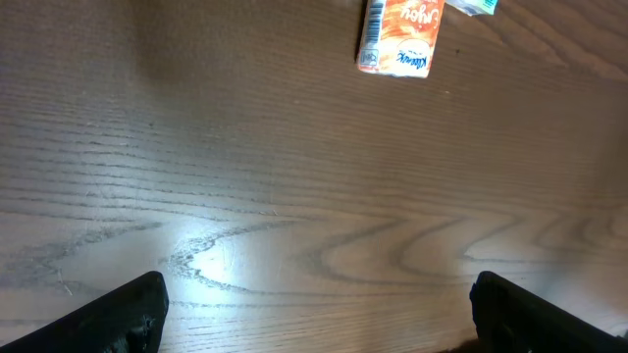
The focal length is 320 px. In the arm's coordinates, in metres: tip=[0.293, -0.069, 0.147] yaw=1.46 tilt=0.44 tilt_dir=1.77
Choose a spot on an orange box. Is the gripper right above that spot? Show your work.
Orange box: at (402, 21)
Going straight down, the gripper lands at: (225, 158)
Gap right in the image ≈ 0.121 m
Gap up in the image ≈ 0.096 m
Image right, in the arm's axes = (cos(yaw), sin(yaw)) = (cos(1.46), sin(1.46)) = (0.111, 0.994)
Image up, in the arm's axes = (-sin(yaw), cos(yaw)) = (-0.994, 0.111)
Move = gap right × image right + gap up × image up = 0.121 × (0.111, 0.994) + 0.096 × (-0.994, 0.111) = (-0.082, 0.131) m
Target = tip + move = (0.293, -0.069) + (-0.082, 0.131) = (0.211, 0.062) m
Distance to move = √((-0.082)² + 0.131²) = 0.155 m
Lined up (within 0.02 m)? 0.155 ≥ 0.02, so no
